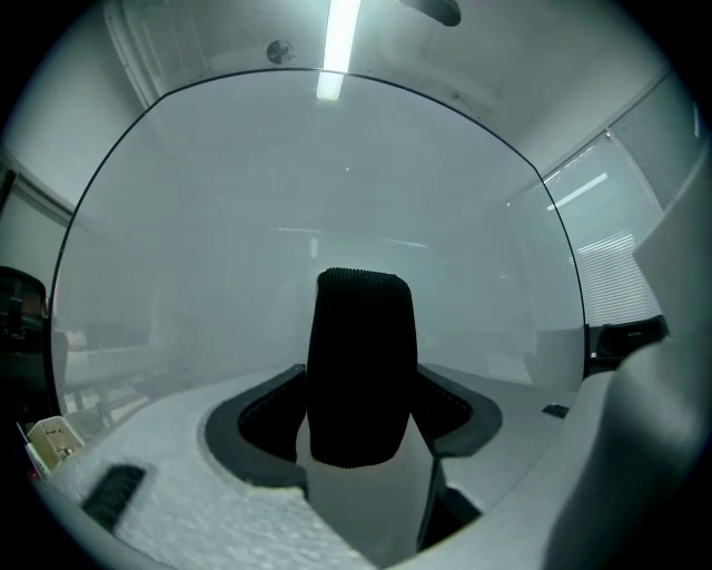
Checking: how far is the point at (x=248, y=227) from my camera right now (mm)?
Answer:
approx. 100 mm
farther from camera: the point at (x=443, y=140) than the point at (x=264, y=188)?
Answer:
yes
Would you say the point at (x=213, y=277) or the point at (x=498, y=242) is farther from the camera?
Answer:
the point at (x=498, y=242)
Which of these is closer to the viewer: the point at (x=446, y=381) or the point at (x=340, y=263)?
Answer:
the point at (x=446, y=381)
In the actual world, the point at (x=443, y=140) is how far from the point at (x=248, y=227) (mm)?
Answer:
approx. 282 mm
